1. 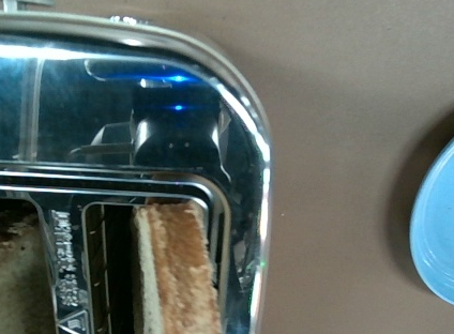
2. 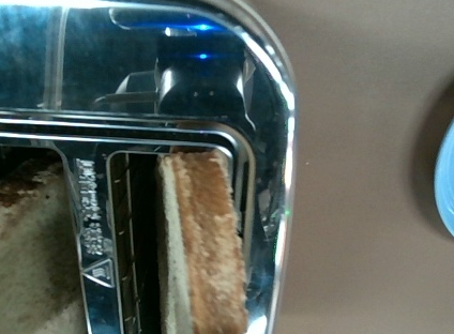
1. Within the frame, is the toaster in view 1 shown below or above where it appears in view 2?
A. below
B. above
A.
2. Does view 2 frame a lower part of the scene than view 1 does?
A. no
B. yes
B.
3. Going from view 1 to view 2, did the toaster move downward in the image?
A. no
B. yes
A.
